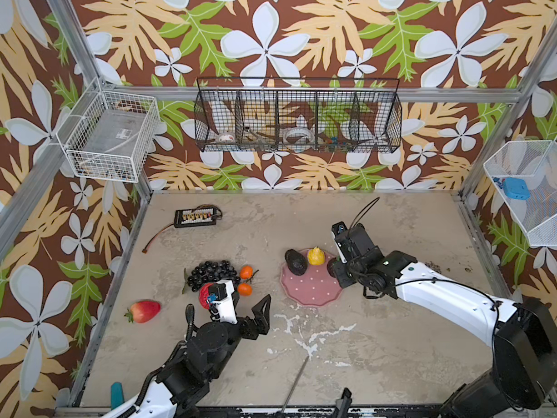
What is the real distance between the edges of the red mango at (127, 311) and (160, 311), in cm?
8.4
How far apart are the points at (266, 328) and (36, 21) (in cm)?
83.3
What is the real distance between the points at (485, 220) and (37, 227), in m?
1.310
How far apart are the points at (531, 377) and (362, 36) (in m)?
0.795
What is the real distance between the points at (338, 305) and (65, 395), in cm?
72.8
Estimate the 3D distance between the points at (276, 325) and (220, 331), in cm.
31.9
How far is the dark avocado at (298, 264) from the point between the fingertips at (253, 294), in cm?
20.5
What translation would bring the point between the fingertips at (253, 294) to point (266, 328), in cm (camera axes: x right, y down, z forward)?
3.6, 5.6, -7.8
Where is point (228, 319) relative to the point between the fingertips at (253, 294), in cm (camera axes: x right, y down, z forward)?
-4.2, 3.0, -9.9
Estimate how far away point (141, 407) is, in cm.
54.2
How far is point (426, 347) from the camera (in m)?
0.872
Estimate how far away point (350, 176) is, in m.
1.215
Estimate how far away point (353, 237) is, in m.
0.660
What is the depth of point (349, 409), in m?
0.782
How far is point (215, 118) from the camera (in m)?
1.000
